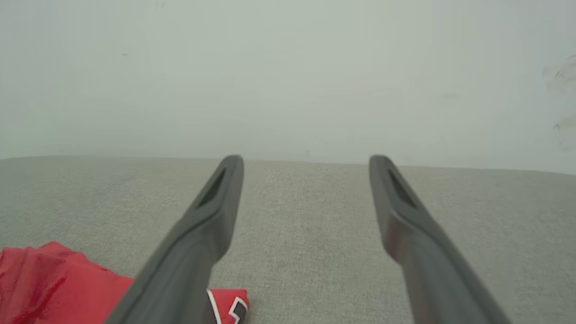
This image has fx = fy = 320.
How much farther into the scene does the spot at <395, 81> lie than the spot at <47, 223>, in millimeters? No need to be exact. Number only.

186

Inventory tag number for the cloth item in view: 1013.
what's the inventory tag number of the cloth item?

Its tag number is 1013.

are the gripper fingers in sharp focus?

No, they look soft and blurry.

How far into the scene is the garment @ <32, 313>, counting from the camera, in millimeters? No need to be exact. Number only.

243

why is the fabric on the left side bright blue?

It isn't blue, it's red.

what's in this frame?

Two grey gripper fingers over a grey surface with a pale wall behind, and a piece of red fabric with some black and white trim at the lower left.

